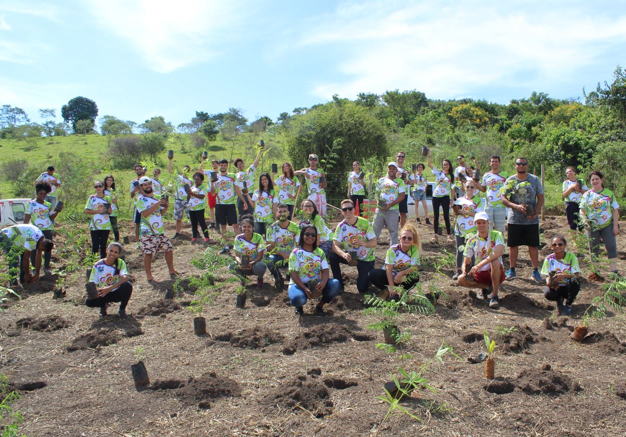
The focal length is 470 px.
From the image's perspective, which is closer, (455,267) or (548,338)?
(548,338)

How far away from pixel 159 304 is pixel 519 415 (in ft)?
14.8

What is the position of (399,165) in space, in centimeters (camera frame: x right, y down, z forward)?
(177, -109, 973)

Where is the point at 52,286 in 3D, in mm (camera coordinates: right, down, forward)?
(-4178, 1098, 7590)

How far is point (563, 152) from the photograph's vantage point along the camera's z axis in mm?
20469

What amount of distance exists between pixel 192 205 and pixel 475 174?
571 centimetres

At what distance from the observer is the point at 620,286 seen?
5.32 m

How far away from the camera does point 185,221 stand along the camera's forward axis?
43.6 ft

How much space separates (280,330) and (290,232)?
1919 mm

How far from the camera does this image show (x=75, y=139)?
1390 inches

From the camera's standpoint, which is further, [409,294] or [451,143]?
[451,143]

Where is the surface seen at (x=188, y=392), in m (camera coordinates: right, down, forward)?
(-1.05, 1.47, 3.99)

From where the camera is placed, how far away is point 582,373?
412cm

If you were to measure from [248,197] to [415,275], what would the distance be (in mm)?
4771

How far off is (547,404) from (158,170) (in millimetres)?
9369

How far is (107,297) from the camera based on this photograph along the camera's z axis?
592 cm

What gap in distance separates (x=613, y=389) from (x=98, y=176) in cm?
1898

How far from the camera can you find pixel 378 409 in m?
3.66

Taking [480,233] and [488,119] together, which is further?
[488,119]

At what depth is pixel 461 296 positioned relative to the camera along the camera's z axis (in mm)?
6207

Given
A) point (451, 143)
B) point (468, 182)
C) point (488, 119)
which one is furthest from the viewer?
point (488, 119)

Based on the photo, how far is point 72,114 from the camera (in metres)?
66.7

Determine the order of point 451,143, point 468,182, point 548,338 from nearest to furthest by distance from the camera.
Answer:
point 548,338, point 468,182, point 451,143
